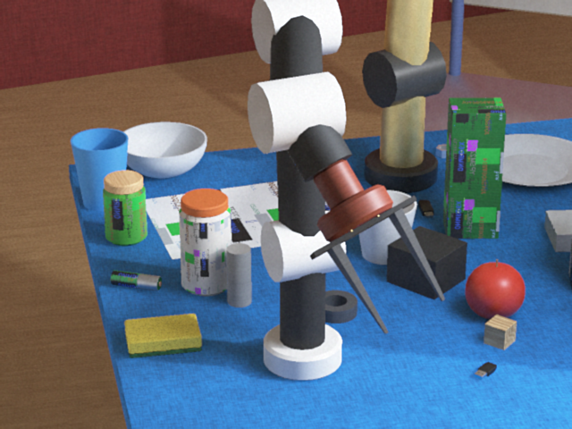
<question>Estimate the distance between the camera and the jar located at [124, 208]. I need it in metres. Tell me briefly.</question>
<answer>Looks like 2.27 m.</answer>
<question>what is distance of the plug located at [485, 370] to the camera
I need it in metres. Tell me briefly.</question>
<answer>Approximately 1.97 m.</answer>
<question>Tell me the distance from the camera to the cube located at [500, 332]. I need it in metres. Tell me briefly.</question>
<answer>Roughly 2.02 m.</answer>
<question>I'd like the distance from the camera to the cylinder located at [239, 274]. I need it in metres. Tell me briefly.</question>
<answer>2.11 m, roughly.</answer>
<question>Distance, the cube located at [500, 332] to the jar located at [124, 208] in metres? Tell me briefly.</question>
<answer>About 0.59 m.</answer>
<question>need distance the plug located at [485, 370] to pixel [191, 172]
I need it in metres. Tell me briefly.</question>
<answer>0.74 m or so.</answer>
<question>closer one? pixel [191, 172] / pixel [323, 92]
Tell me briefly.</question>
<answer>Pixel [323, 92] is closer to the camera.</answer>
